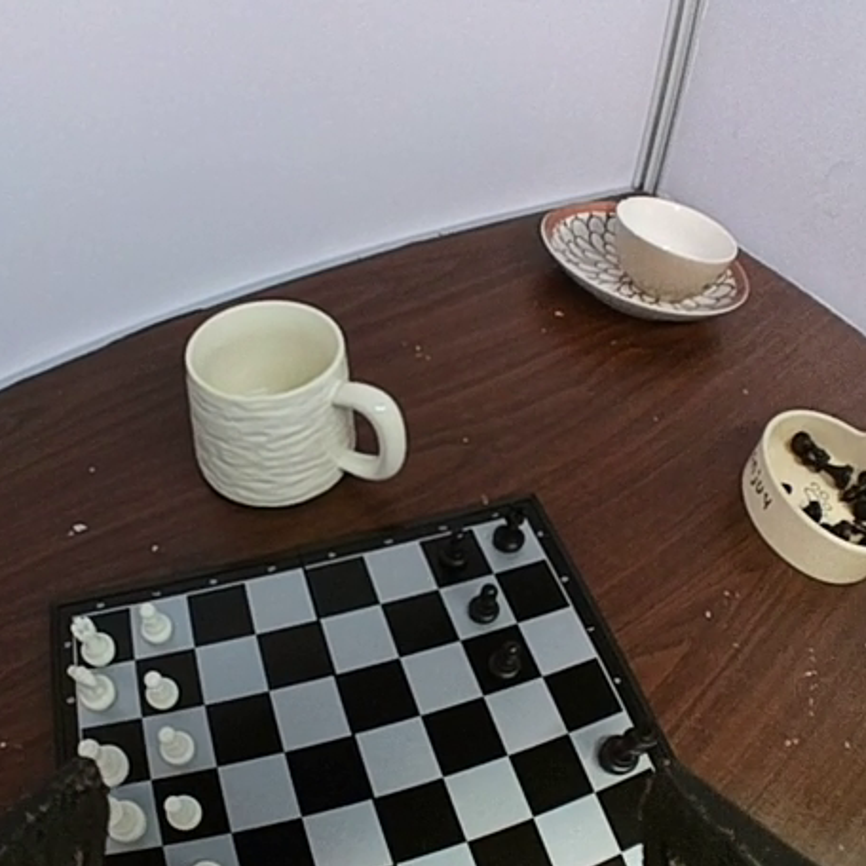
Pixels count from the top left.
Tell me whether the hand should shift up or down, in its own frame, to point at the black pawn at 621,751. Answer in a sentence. The gripper should go down.
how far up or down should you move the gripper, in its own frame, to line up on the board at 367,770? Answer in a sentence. The gripper should go 5.6 inches down.
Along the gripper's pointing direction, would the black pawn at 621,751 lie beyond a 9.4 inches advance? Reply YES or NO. NO
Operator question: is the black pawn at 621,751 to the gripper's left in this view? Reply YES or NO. NO
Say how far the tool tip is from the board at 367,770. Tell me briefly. About 7.4 inches straight-line.
